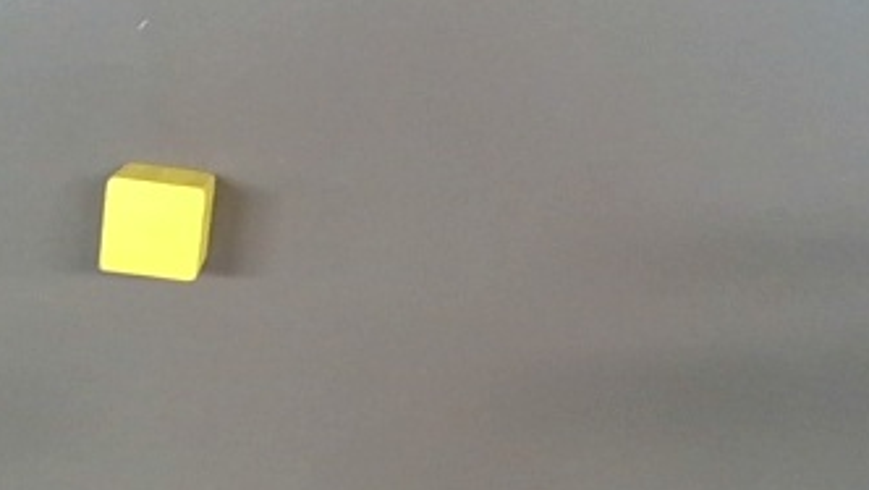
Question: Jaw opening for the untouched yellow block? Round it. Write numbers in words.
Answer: Five centimetres.

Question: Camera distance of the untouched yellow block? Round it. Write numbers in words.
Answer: Fifty-two centimetres.

